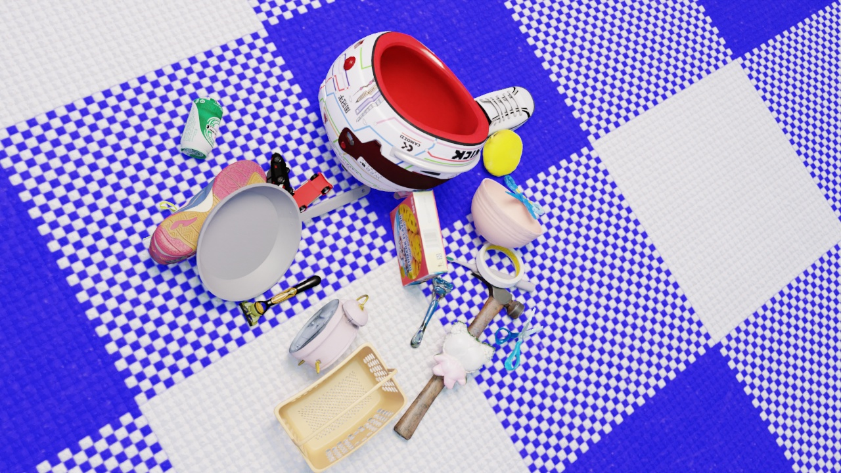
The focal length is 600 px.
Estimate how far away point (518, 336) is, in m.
1.115
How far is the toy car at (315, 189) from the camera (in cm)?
108.3
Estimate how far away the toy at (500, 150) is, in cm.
119.3
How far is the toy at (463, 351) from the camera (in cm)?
106.0
